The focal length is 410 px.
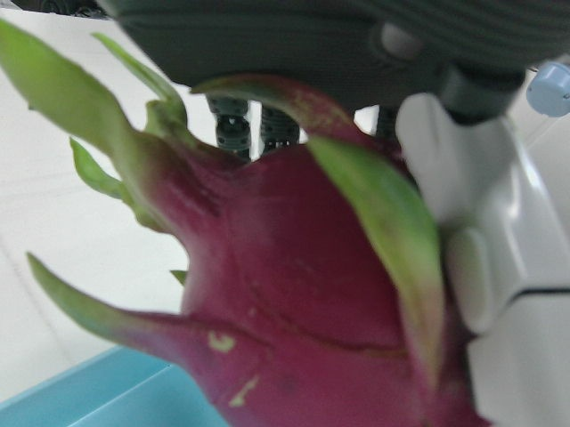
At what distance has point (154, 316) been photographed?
10.9 centimetres

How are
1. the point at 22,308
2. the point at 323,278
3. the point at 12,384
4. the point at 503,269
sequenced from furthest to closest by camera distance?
the point at 22,308 > the point at 12,384 > the point at 323,278 > the point at 503,269

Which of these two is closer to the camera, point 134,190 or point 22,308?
point 134,190

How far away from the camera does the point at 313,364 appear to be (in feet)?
0.296

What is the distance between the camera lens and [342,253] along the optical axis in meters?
0.090

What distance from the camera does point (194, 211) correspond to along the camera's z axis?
4.00 inches

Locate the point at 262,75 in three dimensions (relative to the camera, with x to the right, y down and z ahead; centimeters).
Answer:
(-0.5, -3.0, 9.1)

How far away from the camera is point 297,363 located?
0.300 ft

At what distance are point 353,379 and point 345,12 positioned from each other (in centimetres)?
7.3

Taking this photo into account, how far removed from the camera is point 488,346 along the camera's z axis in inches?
2.83

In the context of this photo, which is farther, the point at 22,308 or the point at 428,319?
the point at 22,308

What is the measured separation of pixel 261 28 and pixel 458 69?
35mm

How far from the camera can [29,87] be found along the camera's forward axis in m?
0.094

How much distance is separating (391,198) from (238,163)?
0.149 ft

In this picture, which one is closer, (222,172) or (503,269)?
(503,269)

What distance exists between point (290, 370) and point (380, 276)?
0.029 m

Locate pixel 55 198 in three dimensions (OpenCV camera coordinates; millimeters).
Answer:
(-264, -15, 470)

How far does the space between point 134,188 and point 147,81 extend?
0.327 feet

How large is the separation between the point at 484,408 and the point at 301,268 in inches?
1.70

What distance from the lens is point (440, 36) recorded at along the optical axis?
62 millimetres

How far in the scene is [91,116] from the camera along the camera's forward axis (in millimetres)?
99

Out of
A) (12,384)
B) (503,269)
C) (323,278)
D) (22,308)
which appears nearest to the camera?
(503,269)

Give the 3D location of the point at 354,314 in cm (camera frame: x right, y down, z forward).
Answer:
(1.4, 2.2, 8.8)
